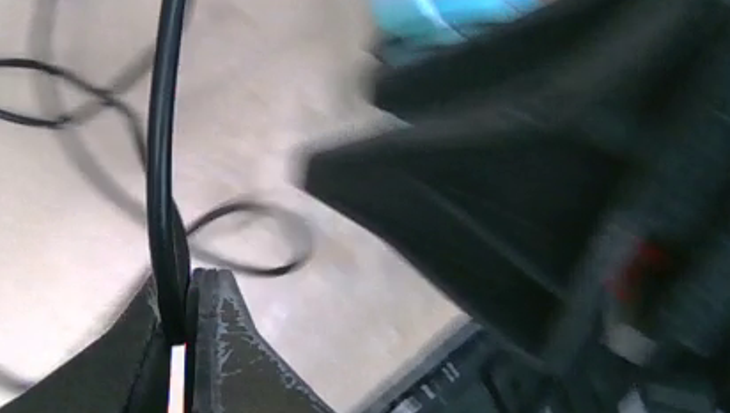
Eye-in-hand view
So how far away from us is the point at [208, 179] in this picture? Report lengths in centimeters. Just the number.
32.5

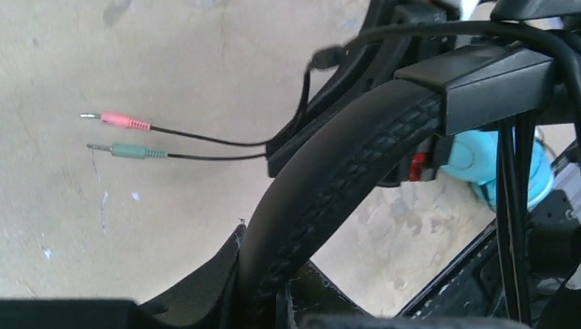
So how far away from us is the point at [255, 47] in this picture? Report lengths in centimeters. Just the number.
37.9

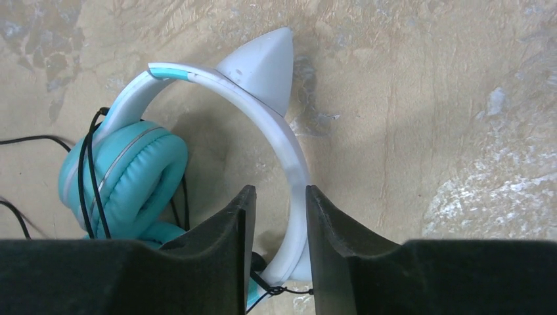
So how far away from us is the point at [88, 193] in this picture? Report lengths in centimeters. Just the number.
16.0

